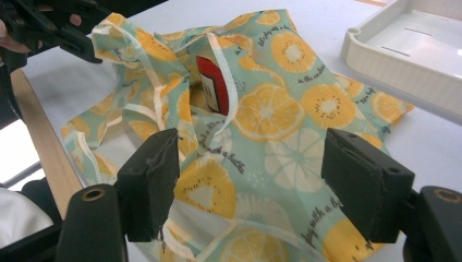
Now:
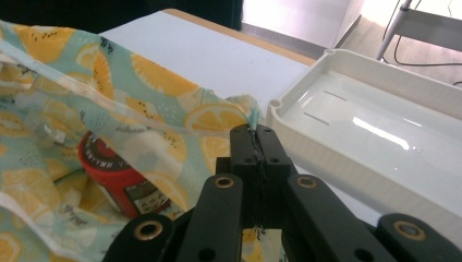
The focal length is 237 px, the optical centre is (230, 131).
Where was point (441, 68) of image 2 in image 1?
out of view
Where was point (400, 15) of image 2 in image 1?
out of view
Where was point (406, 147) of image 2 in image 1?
out of view
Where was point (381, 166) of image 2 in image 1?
out of view
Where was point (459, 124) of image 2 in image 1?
out of view
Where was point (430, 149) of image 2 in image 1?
out of view
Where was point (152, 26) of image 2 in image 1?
out of view
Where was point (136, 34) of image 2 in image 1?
out of view
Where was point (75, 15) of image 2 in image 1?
out of view
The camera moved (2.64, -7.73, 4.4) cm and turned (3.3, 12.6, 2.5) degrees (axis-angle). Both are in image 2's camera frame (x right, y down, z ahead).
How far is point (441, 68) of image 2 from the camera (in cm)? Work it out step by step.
In image 1: out of view, so can't triangulate
Depth ≈ 165.9 cm
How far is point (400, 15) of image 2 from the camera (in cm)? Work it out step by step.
In image 1: out of view, so can't triangulate
Depth ≈ 127.9 cm
